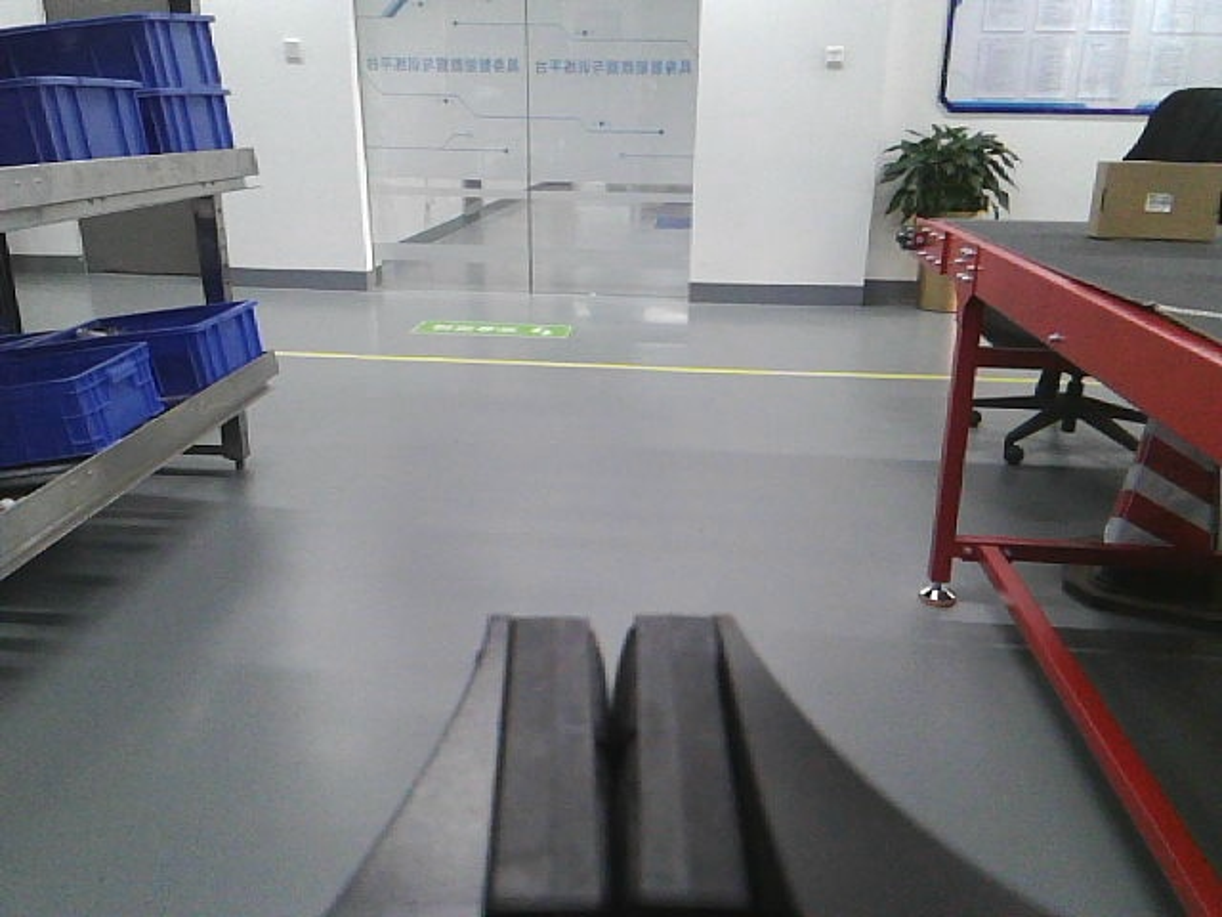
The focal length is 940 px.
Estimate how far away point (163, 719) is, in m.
1.659
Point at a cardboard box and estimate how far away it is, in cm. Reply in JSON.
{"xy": [1142, 199], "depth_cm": 190.1}
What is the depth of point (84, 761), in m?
1.551
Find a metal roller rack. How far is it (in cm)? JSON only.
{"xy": [58, 191], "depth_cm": 167.5}
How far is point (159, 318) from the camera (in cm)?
237.1
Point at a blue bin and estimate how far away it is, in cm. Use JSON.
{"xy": [58, 119], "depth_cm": 170.1}
